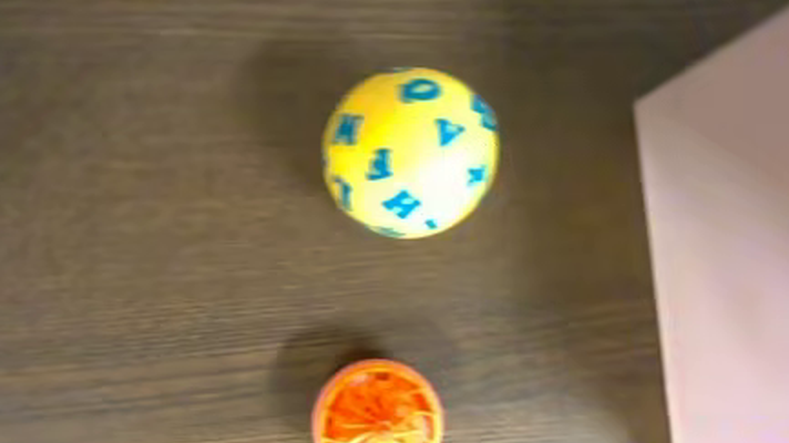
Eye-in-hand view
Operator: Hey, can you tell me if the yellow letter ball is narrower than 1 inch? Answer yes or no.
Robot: no
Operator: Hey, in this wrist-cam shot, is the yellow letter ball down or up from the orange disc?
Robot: up
